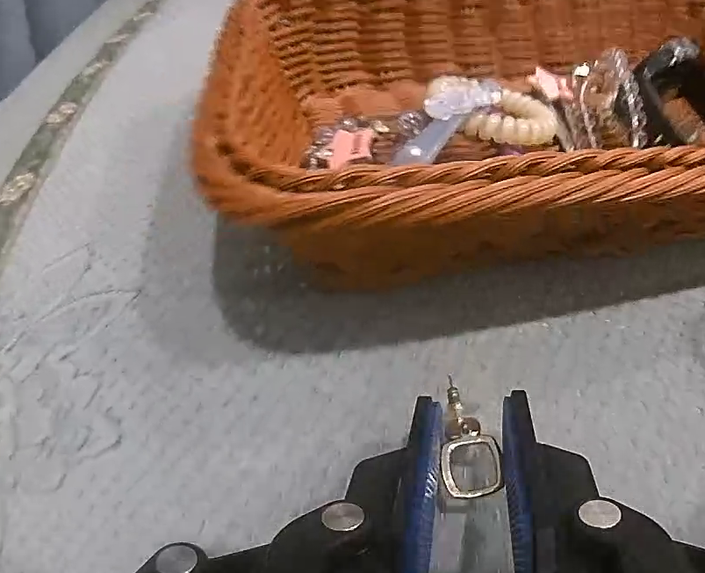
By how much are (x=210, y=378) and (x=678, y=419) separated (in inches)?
5.52

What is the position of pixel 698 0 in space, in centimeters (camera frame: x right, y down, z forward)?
(20.0, -17.8, 24.5)

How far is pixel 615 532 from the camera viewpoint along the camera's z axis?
64 millimetres

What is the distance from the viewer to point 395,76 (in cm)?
26.4

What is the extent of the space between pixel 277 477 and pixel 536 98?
0.185 metres

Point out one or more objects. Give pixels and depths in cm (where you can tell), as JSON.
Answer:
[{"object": "basket", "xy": [528, 217]}, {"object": "small metal charm", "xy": [471, 465], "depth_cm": 11.9}, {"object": "bedspread", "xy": [125, 402], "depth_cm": 15.7}]

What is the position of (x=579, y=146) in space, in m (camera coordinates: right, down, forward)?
(0.091, -0.058, 0.201)

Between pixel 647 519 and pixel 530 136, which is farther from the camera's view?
pixel 530 136

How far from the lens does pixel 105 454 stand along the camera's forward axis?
14.4cm

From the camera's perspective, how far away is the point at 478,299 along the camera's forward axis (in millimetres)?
173

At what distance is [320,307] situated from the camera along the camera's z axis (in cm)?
17.6

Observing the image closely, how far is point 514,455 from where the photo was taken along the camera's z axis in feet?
0.299

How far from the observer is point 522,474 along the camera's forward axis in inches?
3.32

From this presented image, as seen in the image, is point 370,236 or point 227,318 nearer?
point 370,236

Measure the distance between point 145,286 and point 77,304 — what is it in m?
0.030

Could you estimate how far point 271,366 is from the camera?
0.162m

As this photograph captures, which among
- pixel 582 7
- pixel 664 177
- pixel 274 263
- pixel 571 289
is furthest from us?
pixel 582 7

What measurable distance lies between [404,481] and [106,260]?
0.164m
